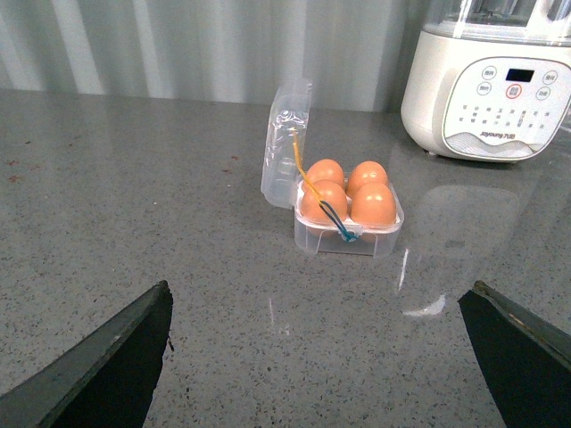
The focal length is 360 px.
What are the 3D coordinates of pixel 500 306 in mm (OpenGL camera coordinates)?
(53, -21, -86)

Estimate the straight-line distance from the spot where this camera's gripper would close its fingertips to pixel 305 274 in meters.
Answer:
0.20

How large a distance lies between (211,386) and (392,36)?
68.8cm

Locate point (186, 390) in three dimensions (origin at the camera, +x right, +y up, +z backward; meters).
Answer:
(-0.059, -0.103, -0.213)

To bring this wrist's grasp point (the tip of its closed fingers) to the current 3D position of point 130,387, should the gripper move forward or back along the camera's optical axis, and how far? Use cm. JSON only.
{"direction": "back", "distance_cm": 2.4}

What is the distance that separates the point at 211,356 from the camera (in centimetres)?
23.3

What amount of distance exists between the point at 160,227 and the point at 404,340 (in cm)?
24.5

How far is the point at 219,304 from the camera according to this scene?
0.892ft

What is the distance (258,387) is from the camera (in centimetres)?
21.6

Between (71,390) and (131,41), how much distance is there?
2.664ft

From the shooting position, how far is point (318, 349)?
241mm

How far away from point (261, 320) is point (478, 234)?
0.828 feet

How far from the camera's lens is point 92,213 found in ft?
1.22

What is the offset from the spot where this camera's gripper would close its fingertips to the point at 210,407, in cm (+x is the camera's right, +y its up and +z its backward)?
(-5.2, -8.7, -10.3)

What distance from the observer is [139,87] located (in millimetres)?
766

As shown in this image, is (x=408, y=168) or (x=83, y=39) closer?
(x=408, y=168)

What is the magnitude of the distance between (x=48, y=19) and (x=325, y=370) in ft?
2.80

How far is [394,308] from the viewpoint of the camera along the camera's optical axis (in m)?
0.28

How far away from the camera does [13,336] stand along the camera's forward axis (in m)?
0.24

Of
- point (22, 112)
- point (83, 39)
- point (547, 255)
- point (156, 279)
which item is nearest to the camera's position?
point (156, 279)

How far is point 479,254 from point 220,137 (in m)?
0.41

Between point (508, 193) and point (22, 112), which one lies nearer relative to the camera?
point (508, 193)

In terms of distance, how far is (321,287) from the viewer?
0.29m

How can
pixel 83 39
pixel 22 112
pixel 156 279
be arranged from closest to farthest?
pixel 156 279
pixel 22 112
pixel 83 39

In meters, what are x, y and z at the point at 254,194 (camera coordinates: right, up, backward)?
(-0.035, 0.029, -0.418)

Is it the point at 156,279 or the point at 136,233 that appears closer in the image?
the point at 156,279

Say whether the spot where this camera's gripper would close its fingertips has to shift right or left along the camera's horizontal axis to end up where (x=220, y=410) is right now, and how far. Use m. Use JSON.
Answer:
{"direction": "left", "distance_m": 0.046}
